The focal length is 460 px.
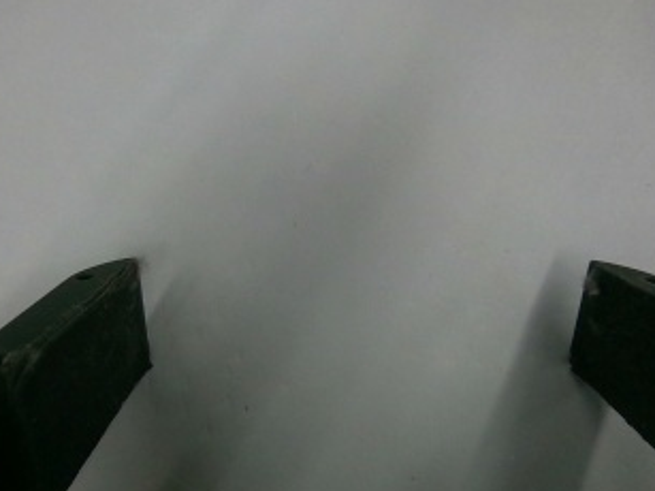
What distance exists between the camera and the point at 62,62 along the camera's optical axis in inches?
4.58

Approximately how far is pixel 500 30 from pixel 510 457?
10.3 cm

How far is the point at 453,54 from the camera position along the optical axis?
12.0 centimetres

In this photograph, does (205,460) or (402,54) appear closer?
(205,460)

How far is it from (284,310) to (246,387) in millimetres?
18

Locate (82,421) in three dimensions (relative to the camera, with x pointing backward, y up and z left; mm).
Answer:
(-65, -25, 35)

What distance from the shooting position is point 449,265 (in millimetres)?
104

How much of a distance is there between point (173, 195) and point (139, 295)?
3.0 centimetres

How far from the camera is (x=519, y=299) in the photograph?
102mm

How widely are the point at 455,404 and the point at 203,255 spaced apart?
0.063 metres

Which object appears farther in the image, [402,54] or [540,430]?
[402,54]

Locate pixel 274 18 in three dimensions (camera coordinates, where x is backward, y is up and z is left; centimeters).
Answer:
(-12.1, 6.0, 1.4)

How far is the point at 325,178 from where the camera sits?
109 mm

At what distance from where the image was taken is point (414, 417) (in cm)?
9.5

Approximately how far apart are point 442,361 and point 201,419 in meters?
0.052

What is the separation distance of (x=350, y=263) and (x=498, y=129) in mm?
50

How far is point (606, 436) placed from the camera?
95 millimetres

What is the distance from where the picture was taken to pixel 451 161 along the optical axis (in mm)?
111

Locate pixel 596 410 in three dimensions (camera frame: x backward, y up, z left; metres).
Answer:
(-0.096, -0.034, -0.056)

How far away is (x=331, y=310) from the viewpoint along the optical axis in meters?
0.101
